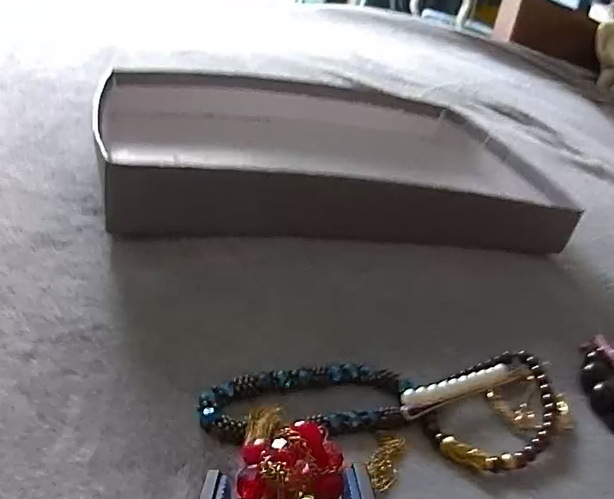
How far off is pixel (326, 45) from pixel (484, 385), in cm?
70.1 cm.
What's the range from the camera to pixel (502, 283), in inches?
10.9 in.
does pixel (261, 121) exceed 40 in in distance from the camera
No.
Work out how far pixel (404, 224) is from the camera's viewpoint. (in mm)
278 mm.
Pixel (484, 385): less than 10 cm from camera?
No.
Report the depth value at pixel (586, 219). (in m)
0.407 m.
